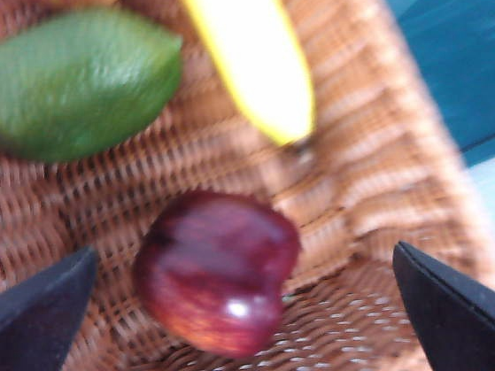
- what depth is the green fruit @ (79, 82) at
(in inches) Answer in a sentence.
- Seen from the camera, the green fruit @ (79, 82) lies at a depth of 6.0 inches.
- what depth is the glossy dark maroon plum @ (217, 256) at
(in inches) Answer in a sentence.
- Seen from the camera, the glossy dark maroon plum @ (217, 256) lies at a depth of 5.8 inches.
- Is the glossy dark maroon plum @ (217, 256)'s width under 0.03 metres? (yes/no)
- No
